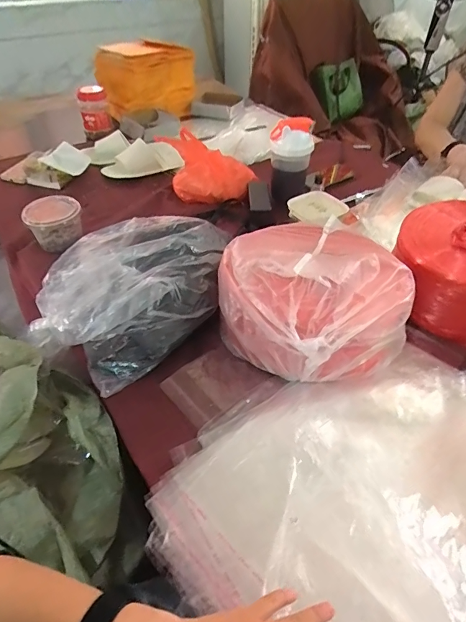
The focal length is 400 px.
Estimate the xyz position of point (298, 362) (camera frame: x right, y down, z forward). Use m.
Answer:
(0.089, 0.070, 0.539)

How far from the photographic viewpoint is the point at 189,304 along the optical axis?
1.979 feet

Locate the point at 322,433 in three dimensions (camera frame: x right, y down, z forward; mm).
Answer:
(117, 159, 515)

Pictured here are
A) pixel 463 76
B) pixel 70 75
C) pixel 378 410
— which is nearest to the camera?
pixel 378 410

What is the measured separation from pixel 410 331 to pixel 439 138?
0.700 m

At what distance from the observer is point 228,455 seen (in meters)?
0.502

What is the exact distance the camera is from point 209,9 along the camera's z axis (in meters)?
1.876

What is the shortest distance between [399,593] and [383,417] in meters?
0.205

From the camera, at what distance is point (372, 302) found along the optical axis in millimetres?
522

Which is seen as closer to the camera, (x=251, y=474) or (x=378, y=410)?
(x=251, y=474)

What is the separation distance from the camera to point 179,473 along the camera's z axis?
19.30 inches

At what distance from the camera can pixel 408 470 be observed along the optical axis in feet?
1.579

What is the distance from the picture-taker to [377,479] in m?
0.474

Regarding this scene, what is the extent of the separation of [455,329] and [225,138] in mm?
781

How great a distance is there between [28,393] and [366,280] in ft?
1.548

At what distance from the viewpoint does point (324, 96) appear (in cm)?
177.8

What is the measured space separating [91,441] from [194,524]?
20.3cm

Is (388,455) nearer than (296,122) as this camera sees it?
Yes

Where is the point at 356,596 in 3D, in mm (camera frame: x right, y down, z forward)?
(124, 287, 398)

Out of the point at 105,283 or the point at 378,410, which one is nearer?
the point at 378,410

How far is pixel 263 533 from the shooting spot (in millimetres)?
450

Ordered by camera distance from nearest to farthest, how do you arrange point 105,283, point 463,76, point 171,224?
point 105,283
point 171,224
point 463,76

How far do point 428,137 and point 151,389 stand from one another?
1024 millimetres
